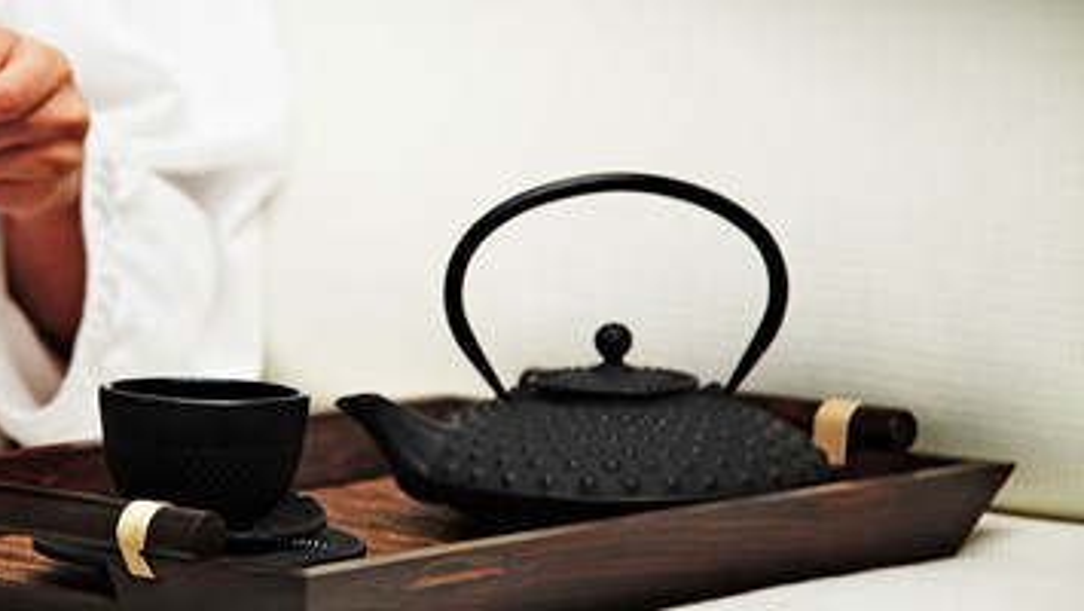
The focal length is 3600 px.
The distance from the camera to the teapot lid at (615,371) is 1.4m.
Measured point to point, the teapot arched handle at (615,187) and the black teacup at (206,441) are 0.2m apart.
